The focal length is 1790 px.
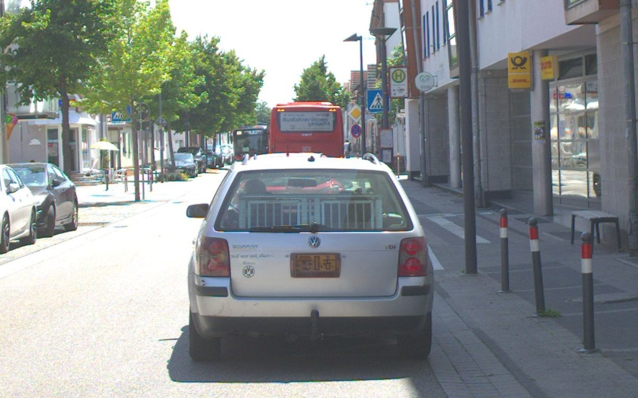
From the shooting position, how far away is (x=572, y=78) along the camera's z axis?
1423 inches

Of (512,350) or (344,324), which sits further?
(512,350)

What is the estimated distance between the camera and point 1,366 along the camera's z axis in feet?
42.5

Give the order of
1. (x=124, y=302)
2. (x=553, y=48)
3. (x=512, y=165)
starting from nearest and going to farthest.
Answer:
(x=124, y=302) → (x=553, y=48) → (x=512, y=165)

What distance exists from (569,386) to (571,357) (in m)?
1.38

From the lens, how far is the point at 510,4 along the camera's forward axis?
3764cm

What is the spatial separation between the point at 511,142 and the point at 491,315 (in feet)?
84.9

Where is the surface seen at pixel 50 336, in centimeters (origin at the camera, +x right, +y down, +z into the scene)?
(-222, 113, 1486)

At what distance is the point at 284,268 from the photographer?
11.7 m

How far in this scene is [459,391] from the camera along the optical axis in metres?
11.1

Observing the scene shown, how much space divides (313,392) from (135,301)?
708 centimetres

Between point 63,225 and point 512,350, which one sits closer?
point 512,350

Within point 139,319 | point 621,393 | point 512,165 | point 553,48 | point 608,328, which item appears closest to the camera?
point 621,393

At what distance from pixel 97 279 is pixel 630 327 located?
8742mm

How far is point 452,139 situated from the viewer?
2417 inches

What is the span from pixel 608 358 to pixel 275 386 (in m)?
2.49

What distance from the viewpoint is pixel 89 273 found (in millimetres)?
22238

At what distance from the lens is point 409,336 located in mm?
11926

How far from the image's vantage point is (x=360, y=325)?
1169 cm

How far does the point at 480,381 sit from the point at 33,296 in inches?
340

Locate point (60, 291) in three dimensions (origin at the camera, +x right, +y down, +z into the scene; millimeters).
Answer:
(-2840, 1008, 19706)

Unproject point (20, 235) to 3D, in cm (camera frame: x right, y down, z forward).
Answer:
(-478, 58, 2873)

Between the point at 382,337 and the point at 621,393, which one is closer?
the point at 621,393
